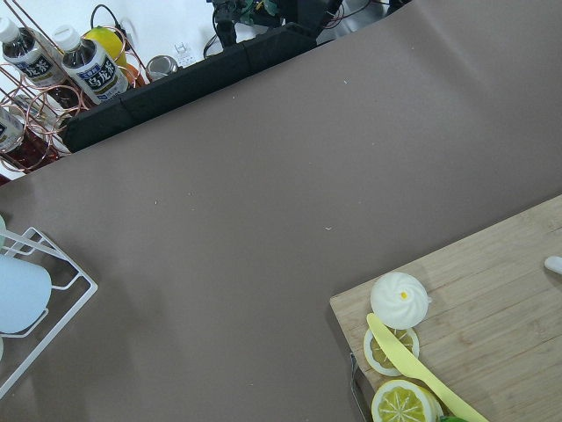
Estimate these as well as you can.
**Question:** For this image, determine the depth of the point at x=537, y=360. Use m. Tell me briefly.
**Answer:** Somewhere near 0.416 m.

**Question:** Estimate the camera's range to the point at x=405, y=395. Use m. Tell me briefly.
**Answer:** Close to 0.403 m.

**Question:** Quick sanity check: the point at x=122, y=389 more than 0.36 m out from the camera?
**Answer:** Yes.

**Question:** Would you say the point at x=241, y=89 or the point at x=522, y=207 is farther from the camera? Tell me briefly.
**Answer:** The point at x=241, y=89 is farther.

**Question:** Distance of the point at x=8, y=225 from the lens, in m? Tell me briefly.
**Answer:** I'd estimate 0.565 m.

